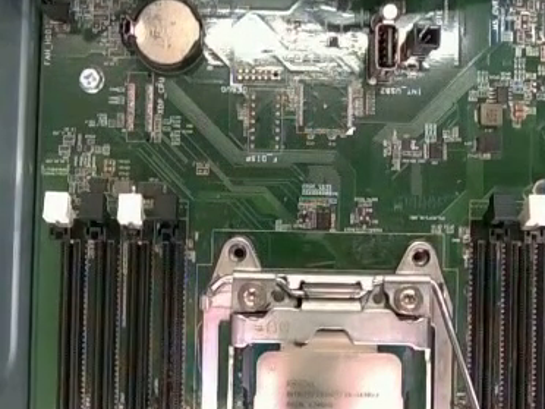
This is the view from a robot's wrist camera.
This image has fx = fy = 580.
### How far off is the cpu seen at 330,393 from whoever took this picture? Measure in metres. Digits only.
0.168

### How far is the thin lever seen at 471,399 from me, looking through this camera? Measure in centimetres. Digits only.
17.4

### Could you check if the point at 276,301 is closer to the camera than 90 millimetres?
No

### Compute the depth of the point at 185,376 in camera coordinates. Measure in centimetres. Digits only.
17.4

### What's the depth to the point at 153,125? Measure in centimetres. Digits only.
18.0

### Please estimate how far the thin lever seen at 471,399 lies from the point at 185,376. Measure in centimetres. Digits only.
8.7

